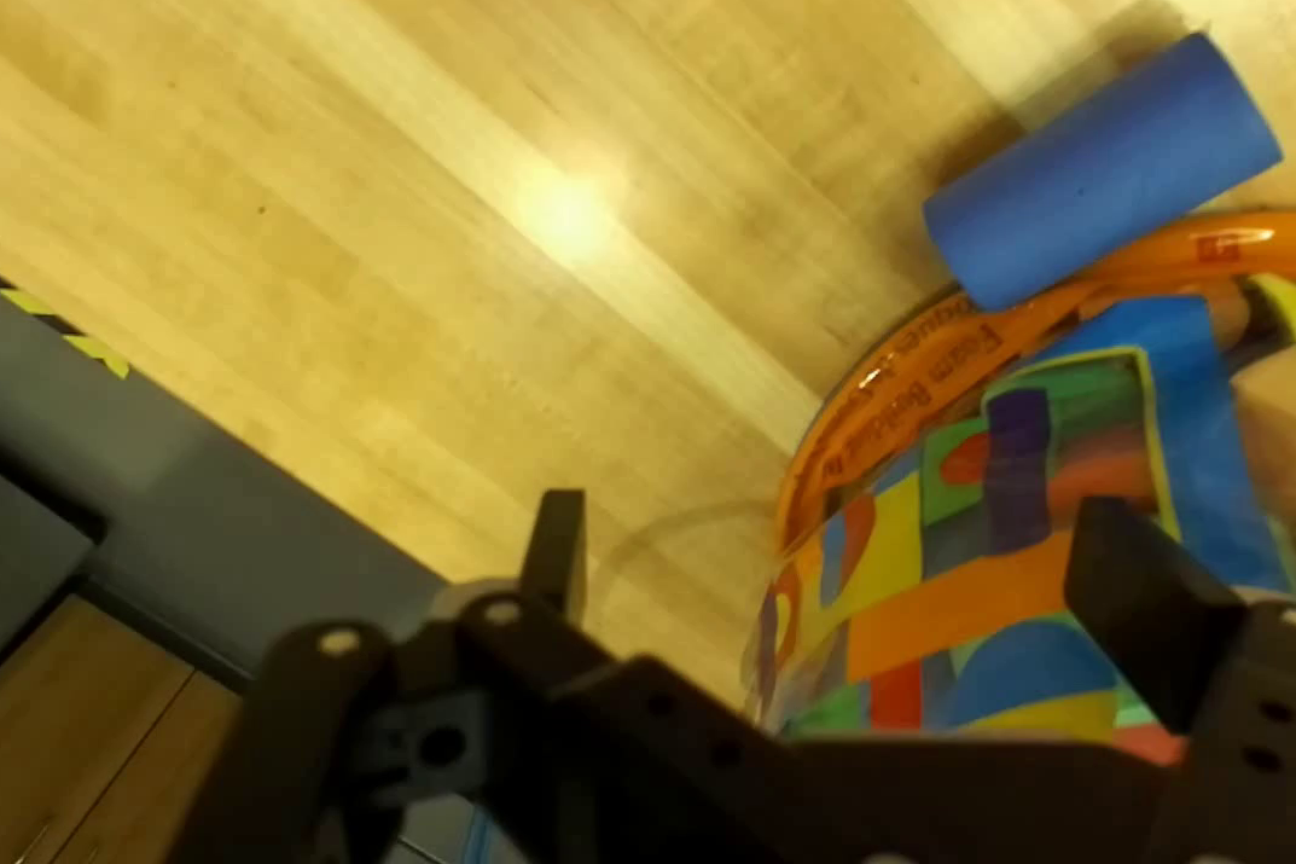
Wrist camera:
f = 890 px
The estimated width of the cylinder is 3.5 cm.
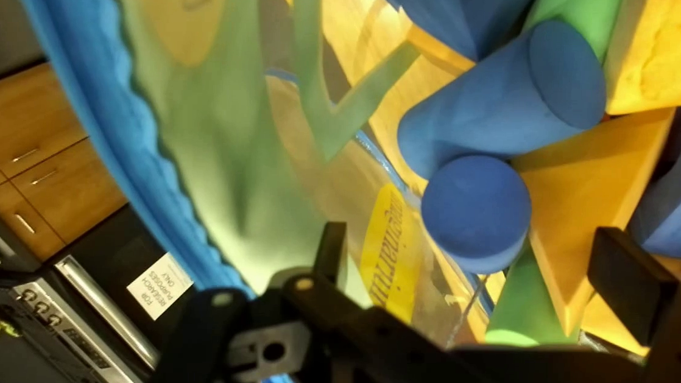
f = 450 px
The estimated width of the blue cylinder at 475,208 is 4.4 cm.
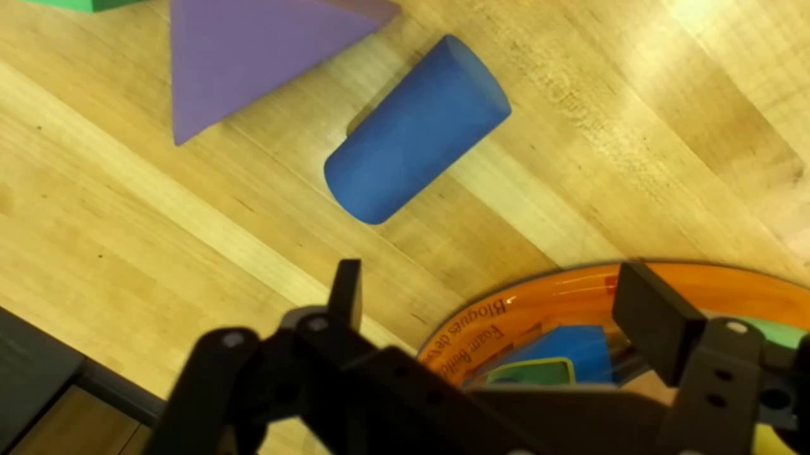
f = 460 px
The estimated width of the blue foam cylinder is 3.8 cm.
